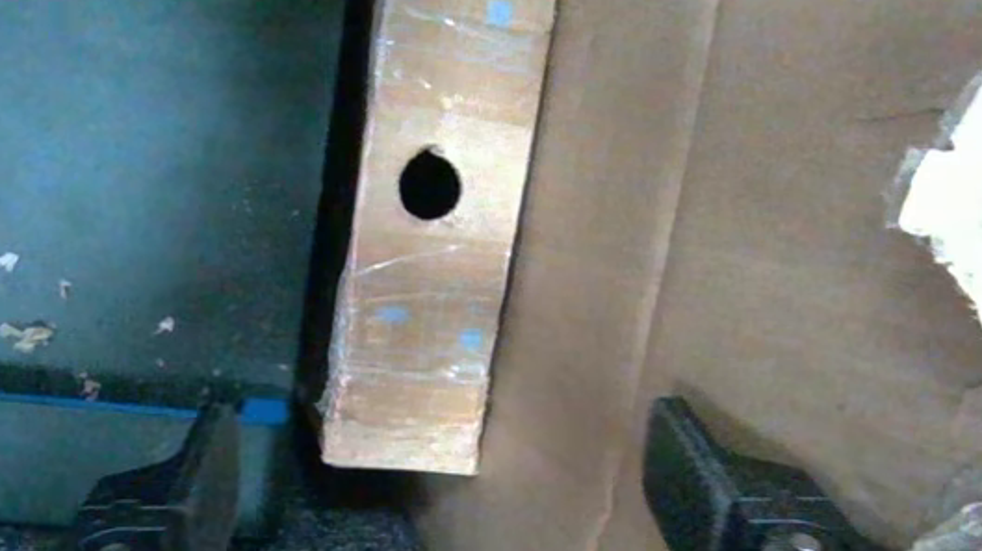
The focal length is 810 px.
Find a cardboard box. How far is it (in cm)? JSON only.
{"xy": [448, 223], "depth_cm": 20.2}
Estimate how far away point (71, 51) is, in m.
0.204
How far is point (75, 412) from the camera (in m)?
0.221
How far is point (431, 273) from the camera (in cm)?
20.5
